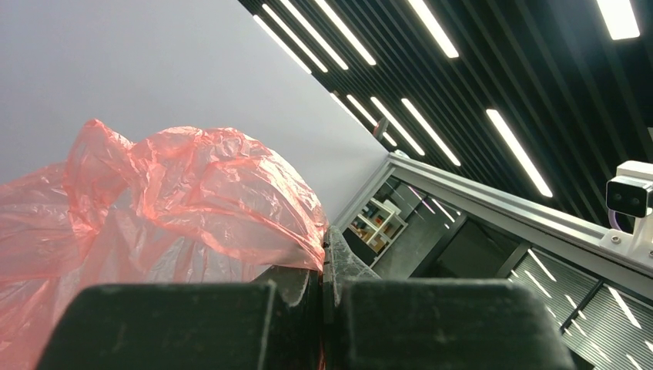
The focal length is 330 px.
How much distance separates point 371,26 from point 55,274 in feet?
10.420

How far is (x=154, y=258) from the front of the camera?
13.0cm

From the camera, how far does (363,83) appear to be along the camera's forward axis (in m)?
4.221

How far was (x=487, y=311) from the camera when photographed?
0.032m

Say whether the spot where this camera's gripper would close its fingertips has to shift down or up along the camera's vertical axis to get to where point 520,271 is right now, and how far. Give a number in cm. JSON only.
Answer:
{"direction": "down", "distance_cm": 106.7}

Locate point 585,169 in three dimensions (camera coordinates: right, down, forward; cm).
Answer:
(184.6, -12.3, 234.0)

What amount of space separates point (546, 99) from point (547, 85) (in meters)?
0.083

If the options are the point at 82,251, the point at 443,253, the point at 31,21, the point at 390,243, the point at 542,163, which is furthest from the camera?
the point at 390,243

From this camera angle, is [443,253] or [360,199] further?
[443,253]

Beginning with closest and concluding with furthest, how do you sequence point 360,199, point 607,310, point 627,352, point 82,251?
point 82,251 → point 360,199 → point 627,352 → point 607,310

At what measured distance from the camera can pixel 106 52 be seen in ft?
2.194

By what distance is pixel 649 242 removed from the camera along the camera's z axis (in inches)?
15.69

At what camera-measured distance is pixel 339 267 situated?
0.295 ft

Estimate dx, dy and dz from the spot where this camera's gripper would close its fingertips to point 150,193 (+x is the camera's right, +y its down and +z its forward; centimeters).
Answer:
(-7.0, -1.5, -1.3)

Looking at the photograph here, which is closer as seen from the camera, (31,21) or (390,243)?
(31,21)

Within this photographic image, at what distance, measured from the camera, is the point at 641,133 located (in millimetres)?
1883

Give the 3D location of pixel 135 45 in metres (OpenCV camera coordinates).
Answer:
(-0.394, -0.293, 0.683)

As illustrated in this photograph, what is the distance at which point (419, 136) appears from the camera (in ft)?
14.094

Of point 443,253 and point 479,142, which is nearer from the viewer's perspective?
point 479,142

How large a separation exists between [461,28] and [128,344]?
245.2 centimetres

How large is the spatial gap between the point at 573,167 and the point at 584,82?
2.929 ft

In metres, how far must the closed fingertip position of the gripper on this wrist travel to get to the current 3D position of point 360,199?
0.798

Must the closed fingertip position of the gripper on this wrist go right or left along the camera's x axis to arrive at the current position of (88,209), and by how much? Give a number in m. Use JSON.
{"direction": "left", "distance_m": 0.100}

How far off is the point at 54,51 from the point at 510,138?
2921 millimetres

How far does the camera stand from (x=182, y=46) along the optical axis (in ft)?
2.343

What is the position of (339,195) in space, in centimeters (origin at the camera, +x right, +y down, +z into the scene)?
(3.9, 2.3, 93.9)

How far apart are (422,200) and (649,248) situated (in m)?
5.677
